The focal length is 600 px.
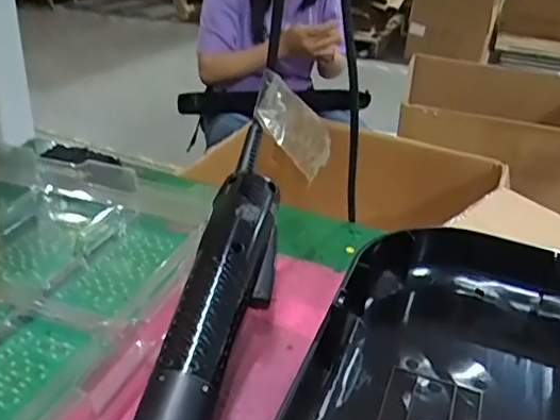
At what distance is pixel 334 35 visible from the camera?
1.524 meters

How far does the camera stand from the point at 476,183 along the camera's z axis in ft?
4.164

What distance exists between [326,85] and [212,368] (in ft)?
5.143

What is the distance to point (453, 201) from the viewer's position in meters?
1.335

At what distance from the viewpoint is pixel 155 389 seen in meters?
0.274

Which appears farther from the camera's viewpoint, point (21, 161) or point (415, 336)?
point (21, 161)

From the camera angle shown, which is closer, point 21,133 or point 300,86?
point 21,133

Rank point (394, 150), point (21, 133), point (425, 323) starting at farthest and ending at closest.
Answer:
point (394, 150), point (21, 133), point (425, 323)

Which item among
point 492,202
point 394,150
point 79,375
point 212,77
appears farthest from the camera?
point 212,77

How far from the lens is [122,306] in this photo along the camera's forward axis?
366 millimetres

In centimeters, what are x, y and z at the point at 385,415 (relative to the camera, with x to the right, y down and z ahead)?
(5.6, 10.9, 32.0)

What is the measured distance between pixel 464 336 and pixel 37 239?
0.299m

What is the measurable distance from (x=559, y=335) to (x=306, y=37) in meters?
1.203

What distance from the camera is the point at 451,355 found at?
362 mm

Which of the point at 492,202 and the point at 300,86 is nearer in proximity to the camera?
the point at 492,202

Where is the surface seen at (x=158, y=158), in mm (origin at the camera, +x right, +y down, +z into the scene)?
(-481, -202, 2385)

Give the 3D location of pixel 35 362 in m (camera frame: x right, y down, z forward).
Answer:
(-0.131, 0.082, 0.325)

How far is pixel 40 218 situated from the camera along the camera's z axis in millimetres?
457

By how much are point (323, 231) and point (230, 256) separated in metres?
0.180

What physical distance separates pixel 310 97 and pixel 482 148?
23.31 inches

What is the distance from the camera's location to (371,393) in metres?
0.327

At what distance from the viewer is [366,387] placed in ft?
1.087
